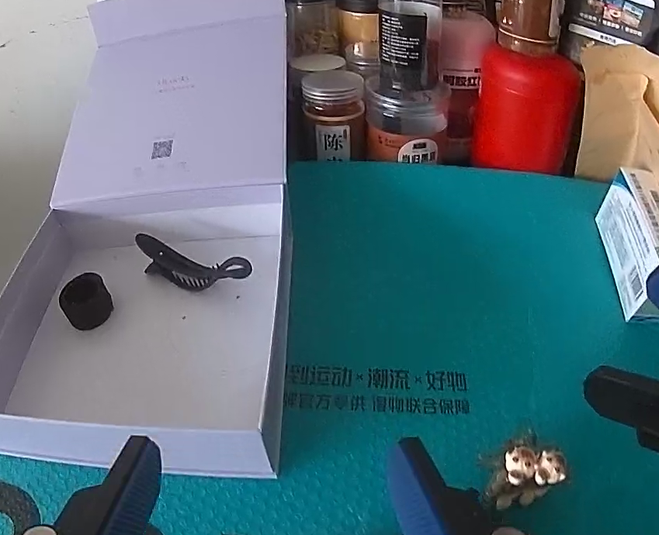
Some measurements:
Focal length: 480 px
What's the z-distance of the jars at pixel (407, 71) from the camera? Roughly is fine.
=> 43cm
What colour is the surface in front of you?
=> Teal green
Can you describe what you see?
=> An open pale box holding a black hair clip and a small dark round item sits on a teal surface with printed Chinese text, with a small furry trinket at the lower right and jars and containers lined up at the back.
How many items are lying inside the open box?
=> Two items
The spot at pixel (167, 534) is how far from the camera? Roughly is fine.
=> 25cm
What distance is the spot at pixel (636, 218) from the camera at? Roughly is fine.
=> 36cm
